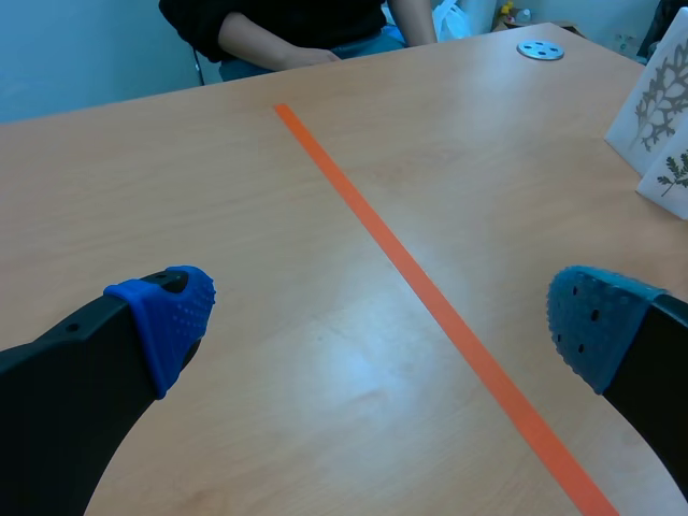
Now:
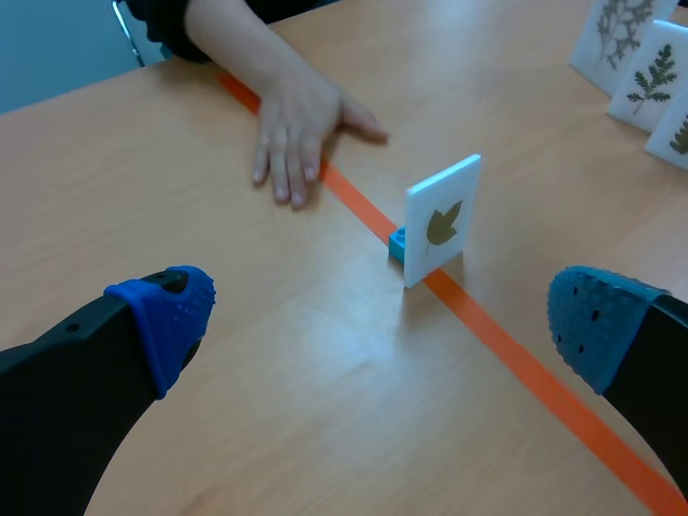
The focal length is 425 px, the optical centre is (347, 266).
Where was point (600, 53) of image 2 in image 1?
[636, 134]
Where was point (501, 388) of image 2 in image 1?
[502, 438]
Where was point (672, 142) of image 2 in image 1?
out of view
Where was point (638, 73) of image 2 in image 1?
[669, 158]
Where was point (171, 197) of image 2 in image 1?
[213, 207]
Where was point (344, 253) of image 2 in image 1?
[367, 284]
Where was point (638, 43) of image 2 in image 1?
[673, 130]
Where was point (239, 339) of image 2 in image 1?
[256, 350]
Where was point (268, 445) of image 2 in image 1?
[269, 456]
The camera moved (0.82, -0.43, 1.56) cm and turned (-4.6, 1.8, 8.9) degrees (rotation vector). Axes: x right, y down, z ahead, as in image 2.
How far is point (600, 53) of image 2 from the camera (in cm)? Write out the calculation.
Same point in image 1: (636, 134)
Lens distortion: small
Corrected for the turn = (636, 134) rotated by (4.6, -1.8, -8.9) degrees = (599, 56)
Disparity in y = 56 − 53 = 3 px, too small to triangulate
Depth ≈ 45.1 cm
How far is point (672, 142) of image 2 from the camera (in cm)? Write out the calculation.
Same point in image 1: out of view, so can't triangulate
Depth ≈ 37.5 cm
